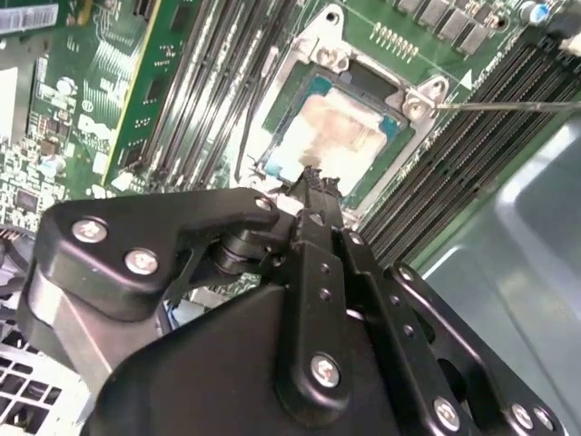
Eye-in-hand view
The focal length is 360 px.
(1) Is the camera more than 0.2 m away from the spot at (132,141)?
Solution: No
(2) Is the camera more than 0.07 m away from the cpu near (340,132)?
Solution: Yes
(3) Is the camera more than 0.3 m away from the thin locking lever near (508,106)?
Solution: No
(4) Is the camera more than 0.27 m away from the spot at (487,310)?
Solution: No
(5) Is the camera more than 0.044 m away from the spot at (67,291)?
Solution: Yes
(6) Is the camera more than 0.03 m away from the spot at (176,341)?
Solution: Yes
